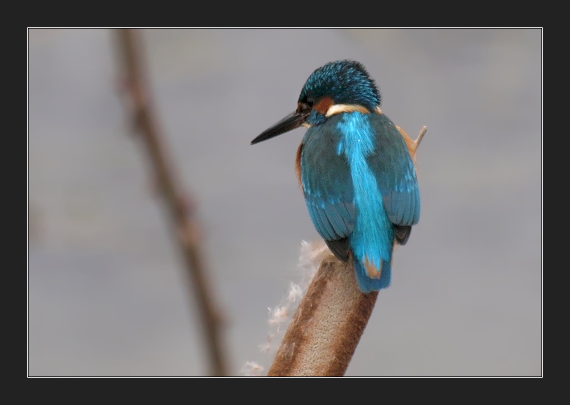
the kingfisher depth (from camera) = 46.9 cm
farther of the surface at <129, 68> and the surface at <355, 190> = the surface at <355, 190>
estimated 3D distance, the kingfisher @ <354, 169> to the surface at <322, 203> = 2.4 cm
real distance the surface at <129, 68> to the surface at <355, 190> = 14.8 cm
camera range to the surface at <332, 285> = 42.0 cm
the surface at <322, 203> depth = 46.4 cm
